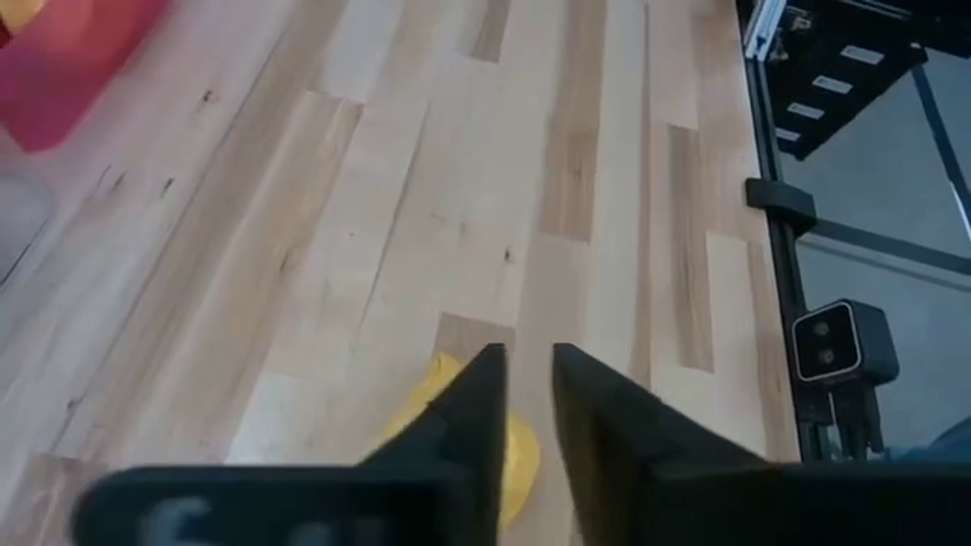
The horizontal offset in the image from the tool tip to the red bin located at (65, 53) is 25.5 cm left.
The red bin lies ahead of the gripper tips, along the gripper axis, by 21.1 cm.
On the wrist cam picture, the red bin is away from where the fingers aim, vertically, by 8.1 cm up.
